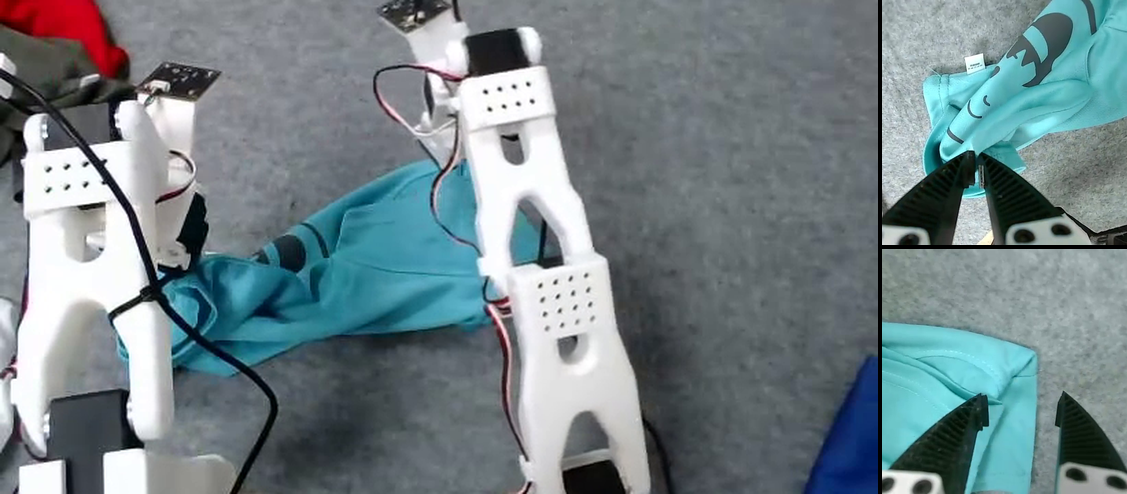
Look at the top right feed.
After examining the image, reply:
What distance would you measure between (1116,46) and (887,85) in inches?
6.83

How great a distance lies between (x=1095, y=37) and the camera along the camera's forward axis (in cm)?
16.7

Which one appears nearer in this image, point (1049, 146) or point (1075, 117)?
point (1075, 117)

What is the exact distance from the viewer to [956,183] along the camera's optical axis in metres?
0.10

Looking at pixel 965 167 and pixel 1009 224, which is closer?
pixel 1009 224

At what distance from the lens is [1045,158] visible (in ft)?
0.75

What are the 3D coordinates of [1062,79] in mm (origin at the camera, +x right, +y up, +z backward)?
(42, 32, -174)

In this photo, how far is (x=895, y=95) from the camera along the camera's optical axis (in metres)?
0.18

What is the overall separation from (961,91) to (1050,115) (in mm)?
72

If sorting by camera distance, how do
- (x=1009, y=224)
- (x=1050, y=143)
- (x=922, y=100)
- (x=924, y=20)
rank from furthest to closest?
(x=1050, y=143), (x=922, y=100), (x=924, y=20), (x=1009, y=224)

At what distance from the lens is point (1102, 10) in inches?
6.32

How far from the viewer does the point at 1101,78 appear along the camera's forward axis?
17.7cm

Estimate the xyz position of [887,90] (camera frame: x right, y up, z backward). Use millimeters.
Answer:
(-96, 26, -183)

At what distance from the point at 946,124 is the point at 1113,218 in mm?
222

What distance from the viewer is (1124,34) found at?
16.7 centimetres

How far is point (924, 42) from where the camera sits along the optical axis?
0.17 metres

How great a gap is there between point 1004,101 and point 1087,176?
0.13m

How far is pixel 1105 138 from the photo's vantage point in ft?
0.73

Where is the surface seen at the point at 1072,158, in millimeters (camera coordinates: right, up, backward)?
(65, -35, -231)

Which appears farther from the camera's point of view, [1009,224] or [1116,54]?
[1116,54]

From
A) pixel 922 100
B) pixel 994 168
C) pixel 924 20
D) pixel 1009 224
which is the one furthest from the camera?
pixel 922 100

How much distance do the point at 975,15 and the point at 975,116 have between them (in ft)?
0.24
